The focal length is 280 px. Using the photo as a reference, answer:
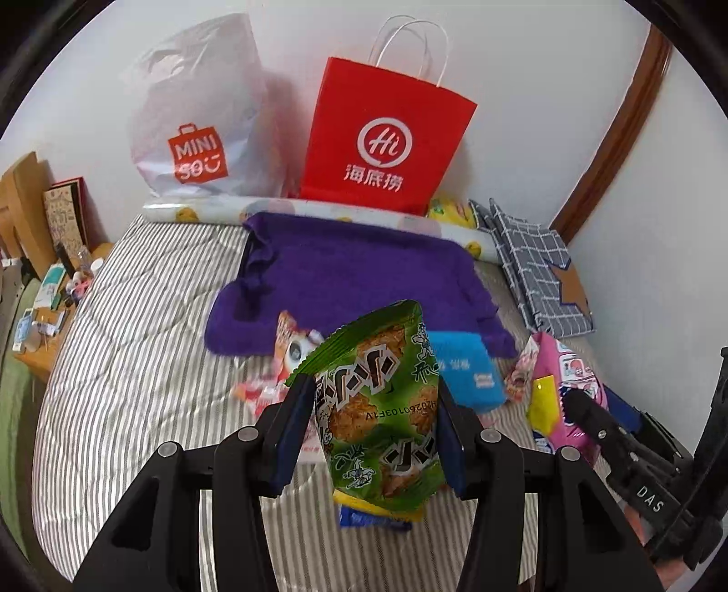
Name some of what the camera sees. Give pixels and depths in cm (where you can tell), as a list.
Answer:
- green snack packet (382, 410): 9.8 cm
- white Miniso plastic bag (199, 132): 27.4 cm
- cluttered wooden shelf (44, 354)
- red paper bag (387, 136): 36.8 cm
- purple towel (355, 278): 37.7 cm
- bed (136, 345): 22.2 cm

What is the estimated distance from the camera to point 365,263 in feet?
1.322

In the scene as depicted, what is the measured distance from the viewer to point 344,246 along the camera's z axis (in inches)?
16.29

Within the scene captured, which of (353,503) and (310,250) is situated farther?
(310,250)

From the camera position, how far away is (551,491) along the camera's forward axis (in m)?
0.055

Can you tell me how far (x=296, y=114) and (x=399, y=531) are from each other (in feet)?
1.975

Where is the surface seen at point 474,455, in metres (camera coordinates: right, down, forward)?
(0.030, 0.042, 0.069)

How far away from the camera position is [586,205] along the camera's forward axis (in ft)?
1.812

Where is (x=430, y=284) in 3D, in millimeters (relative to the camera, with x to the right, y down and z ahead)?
(91, -38, 412)

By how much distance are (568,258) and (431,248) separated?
39.7 cm

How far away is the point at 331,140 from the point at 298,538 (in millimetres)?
484

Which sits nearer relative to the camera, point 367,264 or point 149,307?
point 149,307

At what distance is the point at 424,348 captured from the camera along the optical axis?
0.332ft

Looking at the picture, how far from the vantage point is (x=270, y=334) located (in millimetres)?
250

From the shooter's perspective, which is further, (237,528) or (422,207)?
(422,207)

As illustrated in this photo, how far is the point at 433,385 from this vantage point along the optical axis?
99 mm

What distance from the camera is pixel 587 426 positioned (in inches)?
4.79

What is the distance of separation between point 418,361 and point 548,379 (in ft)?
0.399
